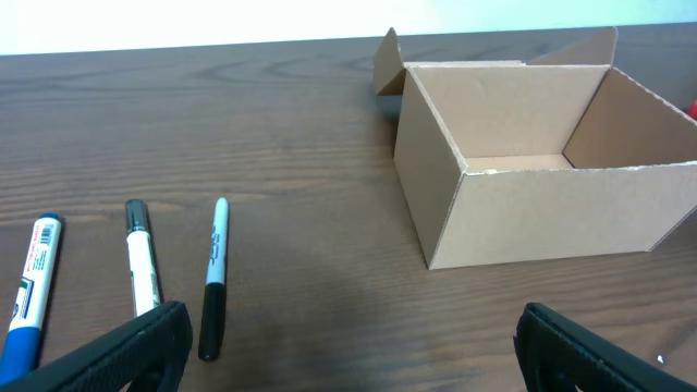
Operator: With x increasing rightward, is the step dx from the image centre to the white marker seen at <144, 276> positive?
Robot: No.
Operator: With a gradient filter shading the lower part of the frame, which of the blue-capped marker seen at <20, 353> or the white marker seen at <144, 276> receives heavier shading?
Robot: The blue-capped marker.
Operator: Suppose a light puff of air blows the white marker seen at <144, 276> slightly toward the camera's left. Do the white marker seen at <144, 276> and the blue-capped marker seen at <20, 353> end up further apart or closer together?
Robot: Closer together.
